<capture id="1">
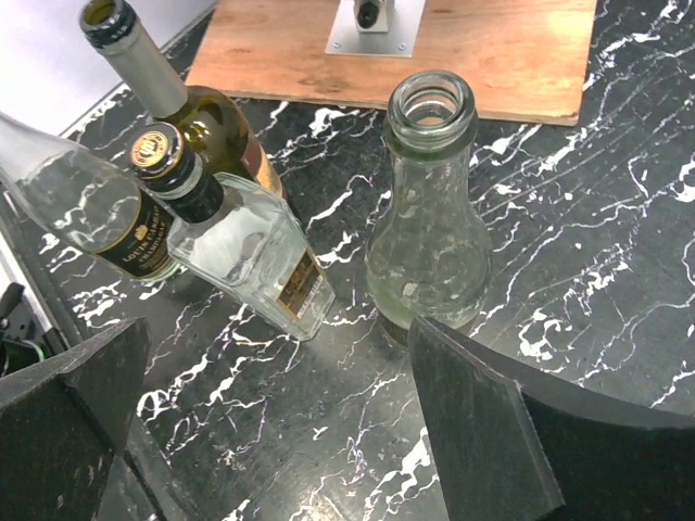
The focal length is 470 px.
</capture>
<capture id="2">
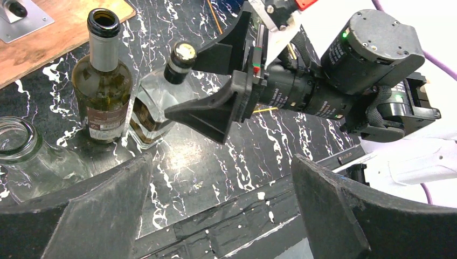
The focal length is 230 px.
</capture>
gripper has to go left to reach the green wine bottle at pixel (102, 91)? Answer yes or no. yes
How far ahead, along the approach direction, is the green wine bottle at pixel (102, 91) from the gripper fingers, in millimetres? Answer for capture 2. ~144 mm
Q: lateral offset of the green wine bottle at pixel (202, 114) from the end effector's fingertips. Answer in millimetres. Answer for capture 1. left by 48 mm
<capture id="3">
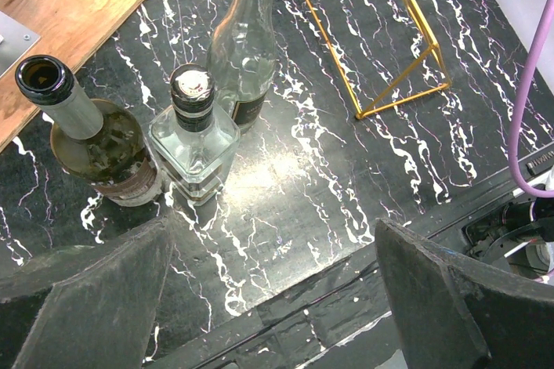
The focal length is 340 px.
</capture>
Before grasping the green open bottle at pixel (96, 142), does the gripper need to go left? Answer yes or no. yes
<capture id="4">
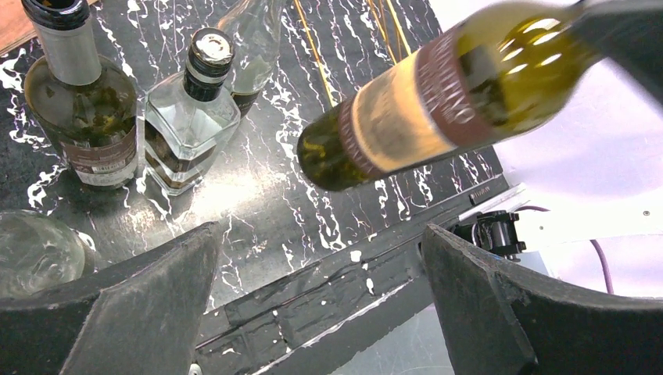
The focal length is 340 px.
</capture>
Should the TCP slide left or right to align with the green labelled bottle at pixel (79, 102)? left
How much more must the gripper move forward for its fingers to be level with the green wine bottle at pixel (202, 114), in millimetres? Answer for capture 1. ~187 mm
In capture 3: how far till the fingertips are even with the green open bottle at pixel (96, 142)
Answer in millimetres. ~113 mm
